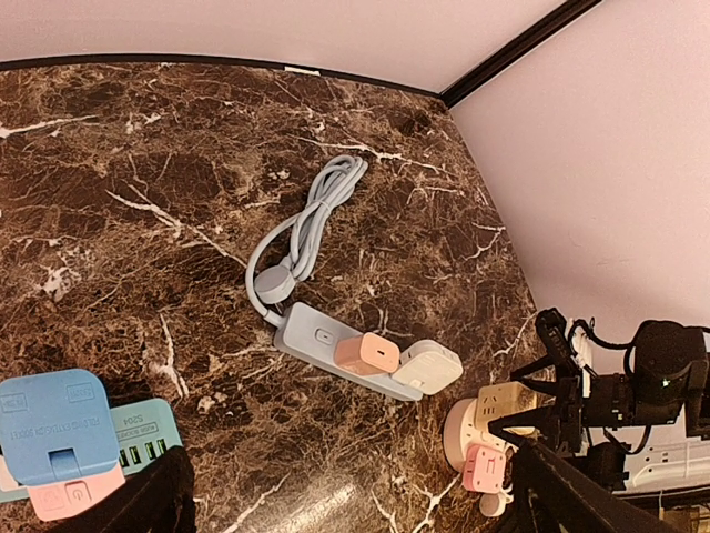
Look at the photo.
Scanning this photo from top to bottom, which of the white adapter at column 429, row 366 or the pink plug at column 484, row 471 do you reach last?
the pink plug
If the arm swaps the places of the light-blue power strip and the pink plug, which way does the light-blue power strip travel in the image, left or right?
right
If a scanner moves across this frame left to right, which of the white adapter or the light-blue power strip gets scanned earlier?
the light-blue power strip
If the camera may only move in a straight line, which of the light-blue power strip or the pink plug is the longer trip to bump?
the pink plug
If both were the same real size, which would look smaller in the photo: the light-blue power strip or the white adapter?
the white adapter
